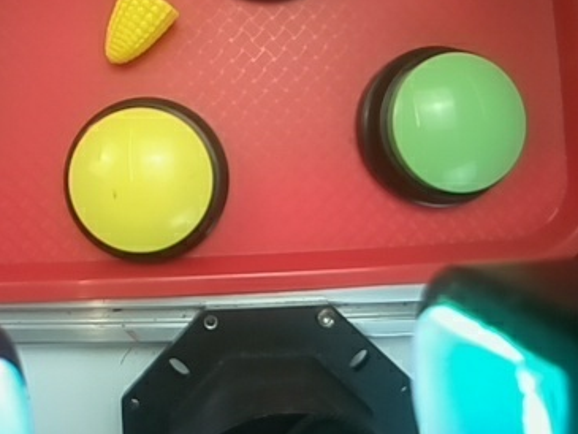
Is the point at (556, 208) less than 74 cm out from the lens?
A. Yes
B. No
A
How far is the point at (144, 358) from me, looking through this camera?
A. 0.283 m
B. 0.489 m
A
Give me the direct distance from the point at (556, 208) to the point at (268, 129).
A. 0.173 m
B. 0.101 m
A
